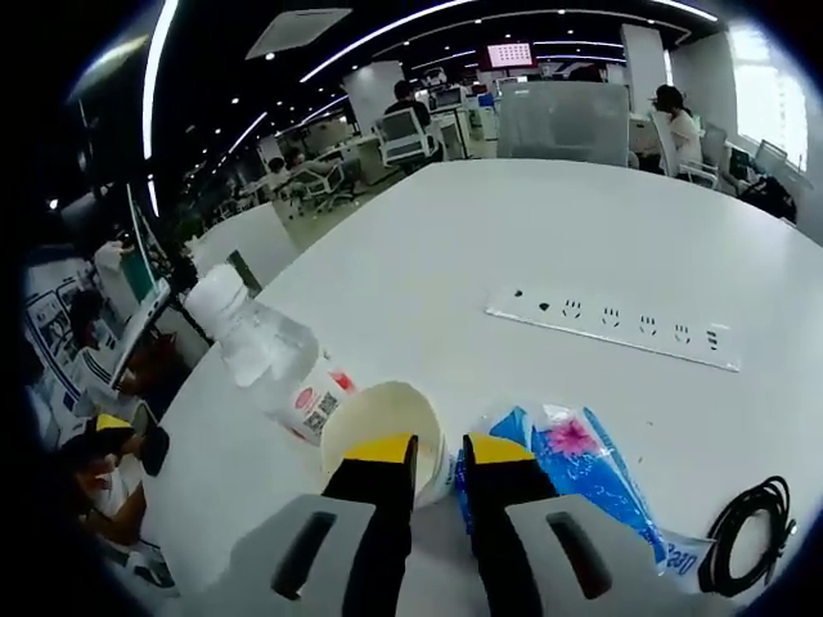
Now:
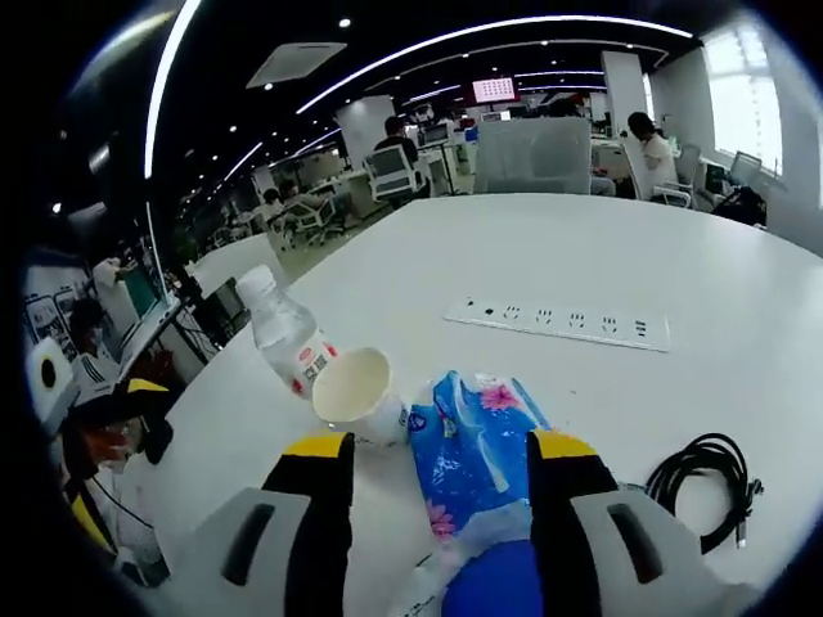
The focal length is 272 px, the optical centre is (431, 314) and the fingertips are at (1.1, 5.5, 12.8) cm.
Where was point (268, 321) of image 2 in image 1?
[242, 350]
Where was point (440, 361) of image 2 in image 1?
[489, 378]
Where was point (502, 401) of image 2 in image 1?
[575, 442]
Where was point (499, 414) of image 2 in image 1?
[578, 461]
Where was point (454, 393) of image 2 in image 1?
[526, 439]
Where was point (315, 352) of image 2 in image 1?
[319, 392]
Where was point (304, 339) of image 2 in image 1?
[300, 374]
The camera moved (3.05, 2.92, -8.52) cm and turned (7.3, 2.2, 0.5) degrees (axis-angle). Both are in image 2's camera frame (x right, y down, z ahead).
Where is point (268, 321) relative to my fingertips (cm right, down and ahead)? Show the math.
In image 1: (242, 350)
Lens distortion: noticeable, but triangulation still works here
With the camera's turn undone = (242, 350) rotated by (-7.3, -2.2, -0.5) degrees = (221, 389)
Shift in y = 389 − 321 = 68 px
Pixels from centre = 389 − 314 = 75 px
Depth = (focal length × move down − pixels from centre × move ahead) / shift = (272 × 2.92 − 75 × (-8.52)) / 68 = (794.24 − (-639)) / 68 = 1433.24 / 68 = 21.1 cm
Right of the camera ≈ -14.6 cm
Down from the camera ≈ 0.7 cm
From the fingertips = (right, down, depth) − fingertips = (-14.6, 0.7, 21.1) − (1.1, 5.5, 12.8) = (-15.7, -4.8, 8.3) cm
Between the fingers? no
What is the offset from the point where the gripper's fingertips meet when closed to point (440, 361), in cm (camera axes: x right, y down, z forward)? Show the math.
In image 1: (489, 378)
Lens distortion: small
With the camera's turn undone = (489, 378) rotated by (-7.3, -2.2, -0.5) degrees = (481, 415)
Shift in y = 415 − 361 = 54 px
Pixels from centre = 415 − 314 = 101 px
Depth = (focal length × move down − pixels from centre × move ahead) / shift = (272 × 2.92 − 101 × (-8.52)) / 54 = (794.24 − (-860.52)) / 54 = 1654.76 / 54 = 30.6 cm
Right of the camera = (x − centre x) × depth / focal length = (440 − 431) × 30.6 / 272 = 1.0 cm
Down from the camera = (y − centre y) × depth / focal length = (361 − 314) × 30.6 / 272 = 5.3 cm
From the fingertips = (right, down, depth) − fingertips = (1.0, 5.3, 30.6) − (1.1, 5.5, 12.8) = (-0.1, -0.2, 17.8) cm
Between the fingers? no
